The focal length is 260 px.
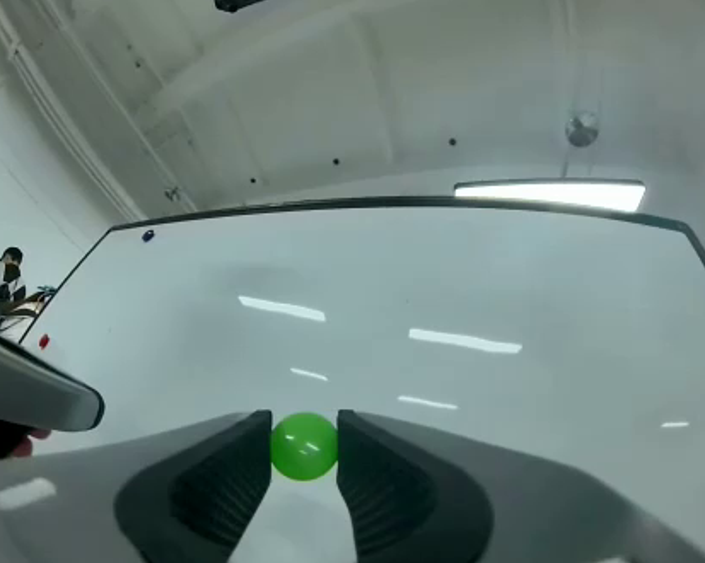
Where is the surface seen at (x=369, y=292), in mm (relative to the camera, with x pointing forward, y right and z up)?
(236, 16, -10)

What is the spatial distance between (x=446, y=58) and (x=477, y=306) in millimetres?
2221

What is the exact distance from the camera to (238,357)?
8.36 inches

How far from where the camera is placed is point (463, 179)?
2.123m

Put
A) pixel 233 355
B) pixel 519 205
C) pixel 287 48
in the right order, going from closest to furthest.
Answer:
pixel 233 355
pixel 519 205
pixel 287 48

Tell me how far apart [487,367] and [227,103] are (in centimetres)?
278.8

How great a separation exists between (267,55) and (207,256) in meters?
2.291

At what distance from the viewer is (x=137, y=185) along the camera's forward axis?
2005mm

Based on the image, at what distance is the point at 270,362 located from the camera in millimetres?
205

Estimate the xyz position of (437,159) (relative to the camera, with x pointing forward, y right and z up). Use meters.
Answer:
(2.190, 0.787, 1.079)

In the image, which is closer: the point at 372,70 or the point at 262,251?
the point at 262,251

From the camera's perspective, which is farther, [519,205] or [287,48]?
[287,48]

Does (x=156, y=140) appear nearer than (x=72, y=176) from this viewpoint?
No

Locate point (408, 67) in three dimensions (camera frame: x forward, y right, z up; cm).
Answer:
(164.9, 48.8, 161.1)

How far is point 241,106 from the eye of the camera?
1986mm

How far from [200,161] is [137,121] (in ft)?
3.125

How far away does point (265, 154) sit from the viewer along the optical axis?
2376mm

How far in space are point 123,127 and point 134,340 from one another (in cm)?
261.8

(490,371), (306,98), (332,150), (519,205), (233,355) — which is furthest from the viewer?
(332,150)

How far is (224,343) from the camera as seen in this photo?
8.82 inches

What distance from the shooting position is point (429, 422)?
0.160m

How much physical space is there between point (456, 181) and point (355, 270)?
2.261 meters

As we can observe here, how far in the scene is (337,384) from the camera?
18.6cm
